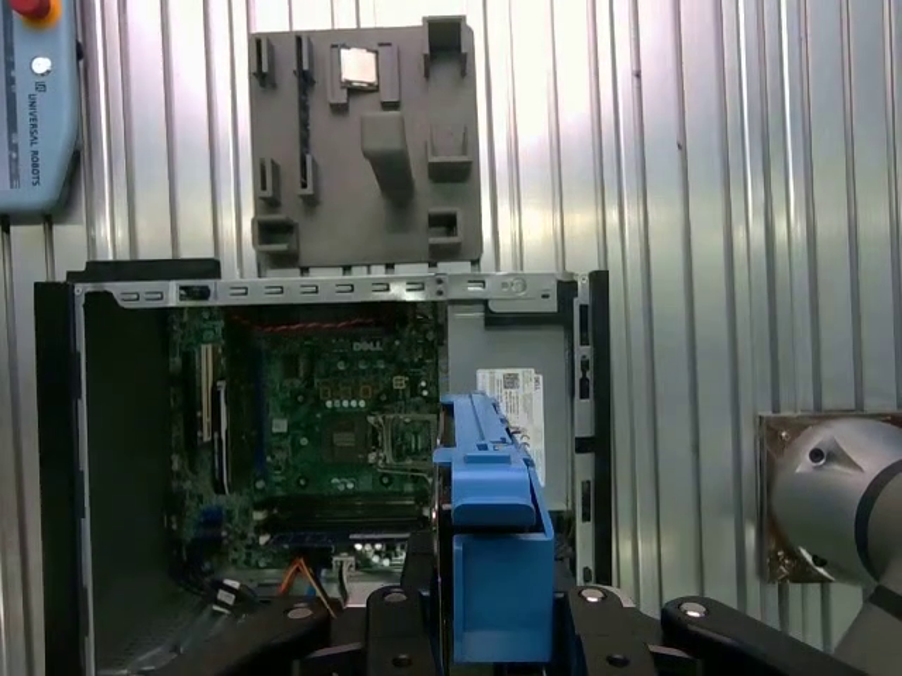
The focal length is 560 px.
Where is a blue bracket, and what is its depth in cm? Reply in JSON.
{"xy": [502, 541], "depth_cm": 11.7}
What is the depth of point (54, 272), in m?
0.521
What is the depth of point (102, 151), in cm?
52.0
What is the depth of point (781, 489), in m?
0.506
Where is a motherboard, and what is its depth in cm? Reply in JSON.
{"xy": [305, 407], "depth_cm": 50.3}
